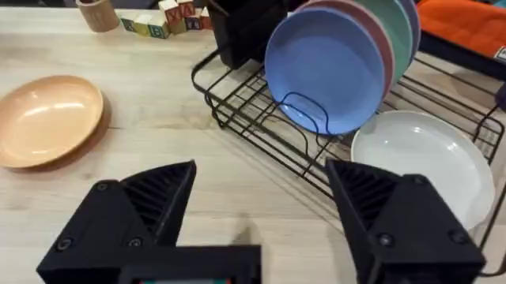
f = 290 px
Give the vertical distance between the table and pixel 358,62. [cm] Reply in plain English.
Its height is 11.9cm.

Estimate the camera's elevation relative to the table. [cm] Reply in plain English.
It's 37.7cm up.

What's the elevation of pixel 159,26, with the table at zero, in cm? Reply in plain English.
It's 2.7cm up.

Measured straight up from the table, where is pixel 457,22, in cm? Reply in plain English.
It's 6.4cm up.

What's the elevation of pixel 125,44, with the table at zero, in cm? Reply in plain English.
It's 0.0cm up.

